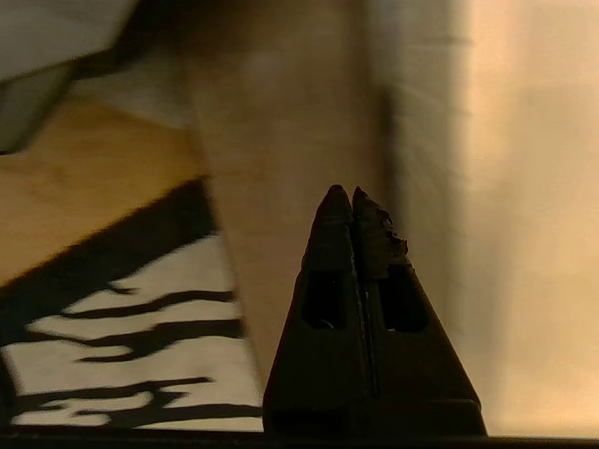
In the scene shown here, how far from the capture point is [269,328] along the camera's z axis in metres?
0.681

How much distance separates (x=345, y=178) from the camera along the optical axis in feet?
1.850

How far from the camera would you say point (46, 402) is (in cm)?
80.1

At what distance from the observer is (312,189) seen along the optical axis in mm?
572

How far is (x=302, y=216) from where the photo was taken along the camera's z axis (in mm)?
589
